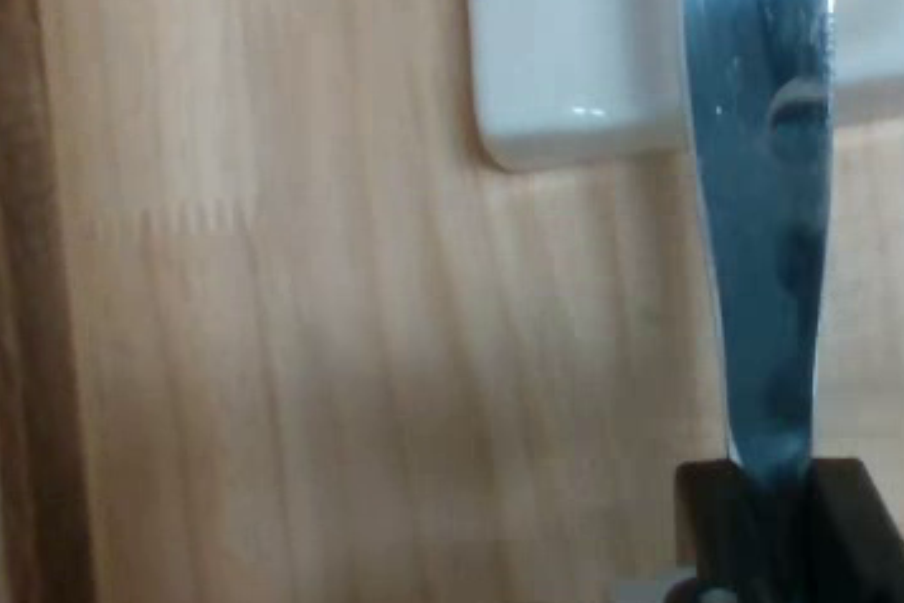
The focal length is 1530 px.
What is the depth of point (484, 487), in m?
0.246
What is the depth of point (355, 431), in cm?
25.2
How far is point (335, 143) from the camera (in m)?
0.253
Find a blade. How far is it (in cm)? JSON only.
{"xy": [763, 148], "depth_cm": 18.6}
